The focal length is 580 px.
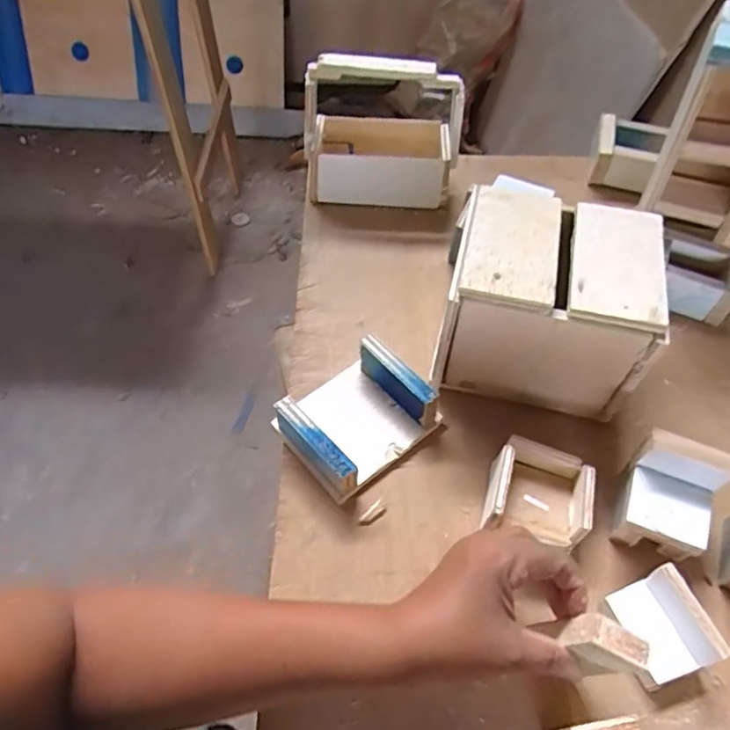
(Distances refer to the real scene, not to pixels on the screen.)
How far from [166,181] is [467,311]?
172.9cm

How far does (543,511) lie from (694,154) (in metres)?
0.358

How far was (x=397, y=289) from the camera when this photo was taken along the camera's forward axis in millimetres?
603

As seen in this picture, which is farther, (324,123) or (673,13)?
(673,13)

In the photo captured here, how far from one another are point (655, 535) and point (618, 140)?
49.8 centimetres

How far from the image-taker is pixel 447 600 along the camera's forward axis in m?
0.342

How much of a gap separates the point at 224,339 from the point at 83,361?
0.349m

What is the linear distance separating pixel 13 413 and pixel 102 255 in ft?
1.873

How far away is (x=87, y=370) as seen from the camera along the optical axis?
1.430 meters

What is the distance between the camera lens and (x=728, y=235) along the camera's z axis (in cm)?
58.5

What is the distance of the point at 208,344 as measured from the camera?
152.3 cm

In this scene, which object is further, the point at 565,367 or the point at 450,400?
the point at 450,400

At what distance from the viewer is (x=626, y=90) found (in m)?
1.231

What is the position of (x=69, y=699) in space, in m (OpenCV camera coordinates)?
(-0.162, 0.183, 0.317)

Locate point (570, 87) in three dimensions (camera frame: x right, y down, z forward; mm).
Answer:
(495, -669, 1396)

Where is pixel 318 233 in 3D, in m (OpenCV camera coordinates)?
(-0.053, -0.150, 0.659)

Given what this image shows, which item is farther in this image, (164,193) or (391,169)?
(164,193)

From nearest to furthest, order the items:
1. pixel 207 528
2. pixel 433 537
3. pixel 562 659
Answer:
pixel 562 659 → pixel 433 537 → pixel 207 528

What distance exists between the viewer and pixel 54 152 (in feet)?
6.337

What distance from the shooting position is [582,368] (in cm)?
46.2

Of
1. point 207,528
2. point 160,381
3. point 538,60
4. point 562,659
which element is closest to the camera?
point 562,659

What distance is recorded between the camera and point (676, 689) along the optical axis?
1.309 ft

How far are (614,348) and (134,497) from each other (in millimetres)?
1152
